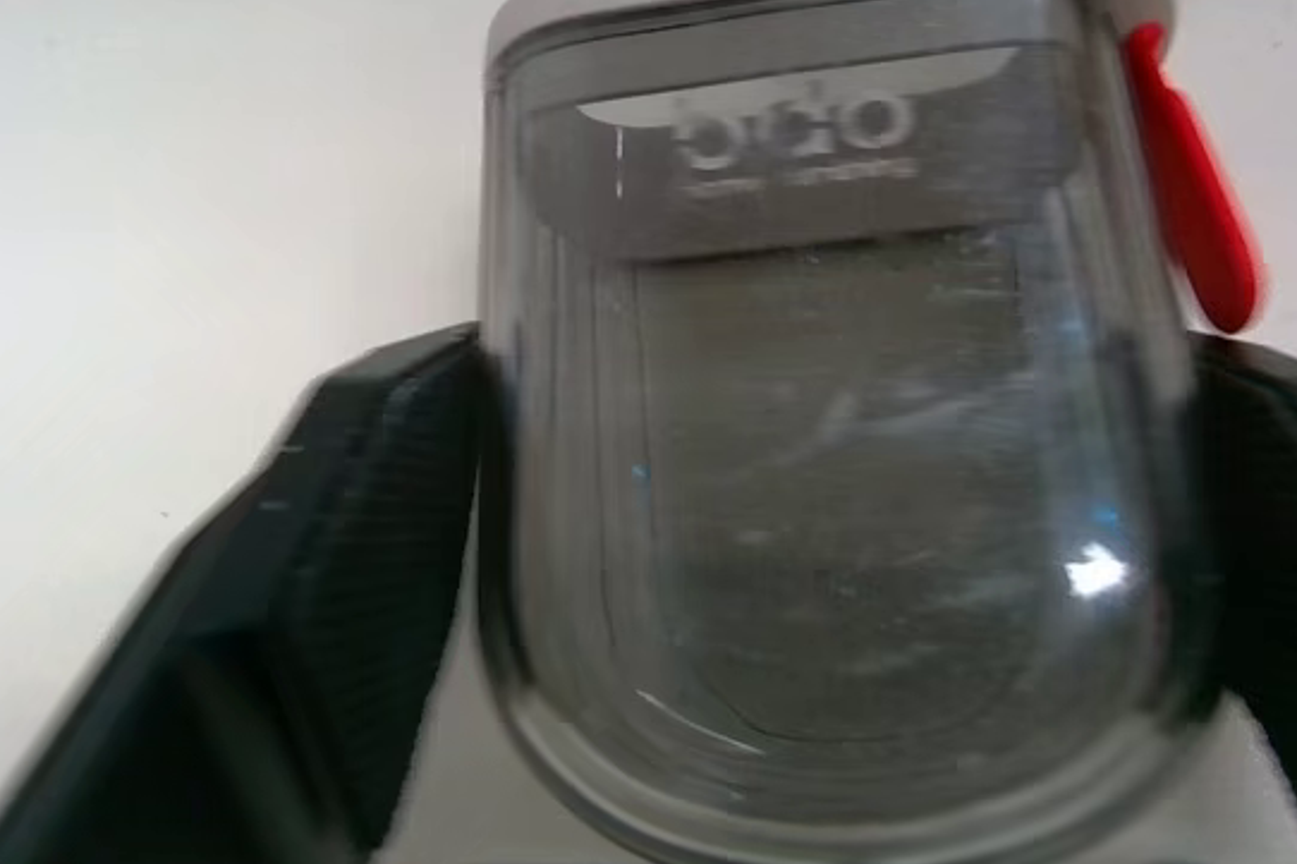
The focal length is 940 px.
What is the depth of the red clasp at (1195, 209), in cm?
9.4
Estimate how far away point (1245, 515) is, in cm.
7.8
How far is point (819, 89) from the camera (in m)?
0.090
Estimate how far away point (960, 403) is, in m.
0.081
